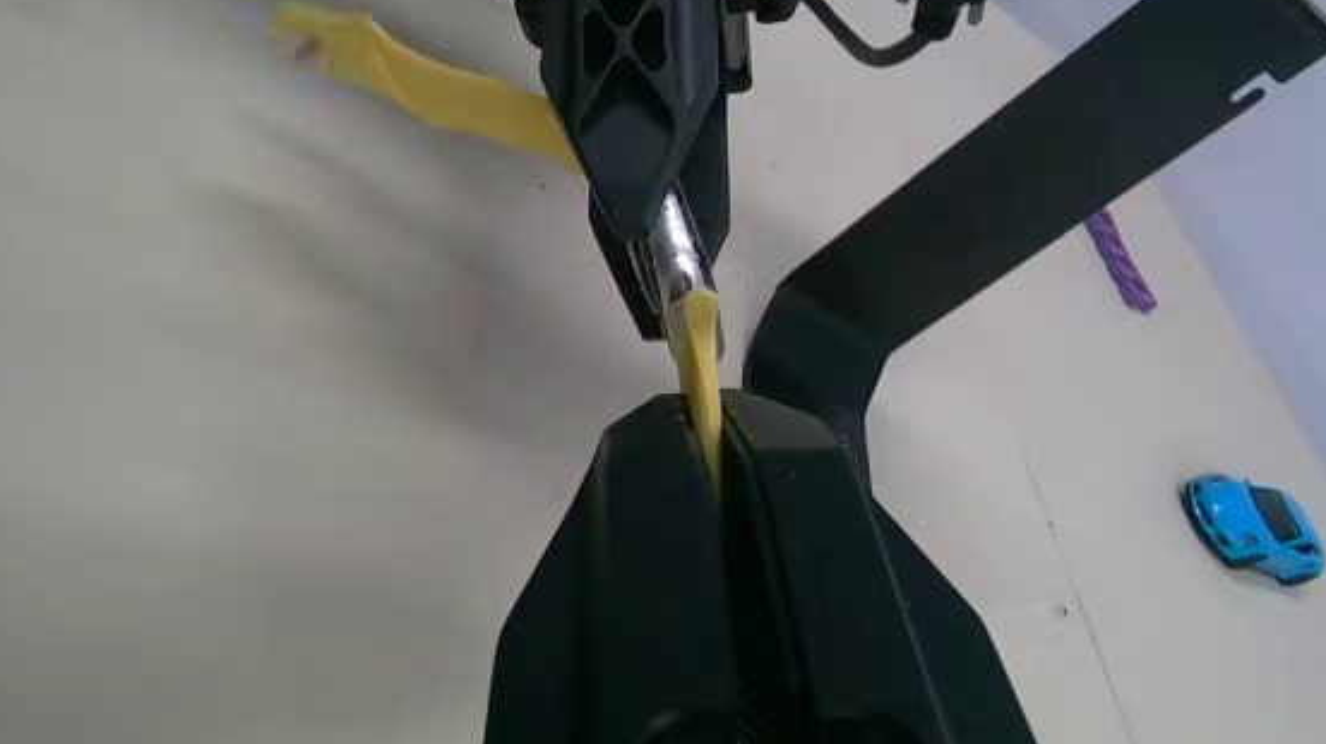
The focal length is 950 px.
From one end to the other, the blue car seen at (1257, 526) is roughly 2.9 inches.
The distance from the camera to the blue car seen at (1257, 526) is 17.6 inches.
